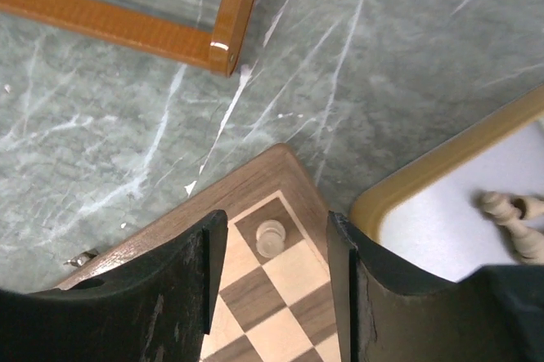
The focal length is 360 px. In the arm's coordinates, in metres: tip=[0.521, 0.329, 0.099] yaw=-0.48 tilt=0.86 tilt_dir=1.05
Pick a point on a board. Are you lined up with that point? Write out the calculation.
Board: pixel (252, 184)
Going straight down, the gripper lands at: (276, 203)
Error right in the image ≈ -0.014 m
Error up in the image ≈ 0.012 m
Image right, in the arm's axes = (cos(yaw), sin(yaw)) = (cos(-0.48), sin(-0.48)) = (0.887, -0.462)
Image up, in the arm's axes = (-sin(yaw), cos(yaw)) = (0.462, 0.887)
Move = error right × image right + error up × image up = -0.014 × (0.887, -0.462) + 0.012 × (0.462, 0.887) = (-0.007, 0.017) m
Goal = tip + move = (0.521, 0.329) + (-0.007, 0.017) = (0.514, 0.346) m
Length of the move = √((-0.007)² + 0.017²) = 0.018 m
Lined up (within 0.02 m)? 0.018 < 0.02, so yes
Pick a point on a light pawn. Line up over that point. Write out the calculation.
Light pawn: pixel (270, 238)
Going straight down, the gripper lands at: (276, 203)
Error right in the image ≈ -0.003 m
Error up in the image ≈ -0.020 m
Image right, in the arm's axes = (cos(yaw), sin(yaw)) = (cos(-0.48), sin(-0.48)) = (0.887, -0.462)
Image up, in the arm's axes = (-sin(yaw), cos(yaw)) = (0.462, 0.887)
Move = error right × image right + error up × image up = -0.003 × (0.887, -0.462) + (-0.020) × (0.462, 0.887) = (-0.012, -0.016) m
Goal = tip + move = (0.521, 0.329) + (-0.012, -0.016) = (0.509, 0.313) m
Length of the move = √((-0.012)² + (-0.016)²) = 0.02000 m
Lined up before the move (within 0.02 m)? 0.02000 ≥ 0.02, so no
